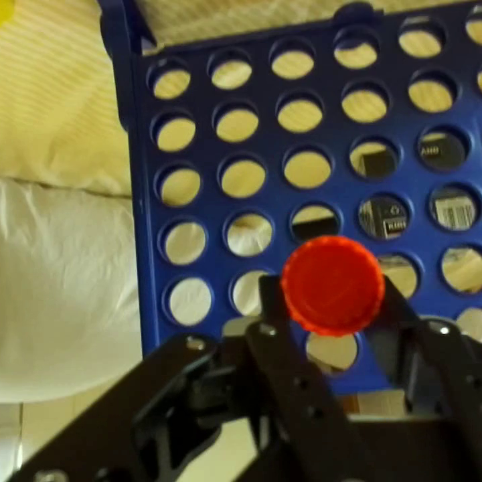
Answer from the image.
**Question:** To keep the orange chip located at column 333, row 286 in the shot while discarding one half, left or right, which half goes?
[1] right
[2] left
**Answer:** 2

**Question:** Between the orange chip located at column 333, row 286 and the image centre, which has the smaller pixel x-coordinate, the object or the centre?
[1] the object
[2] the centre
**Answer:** 2

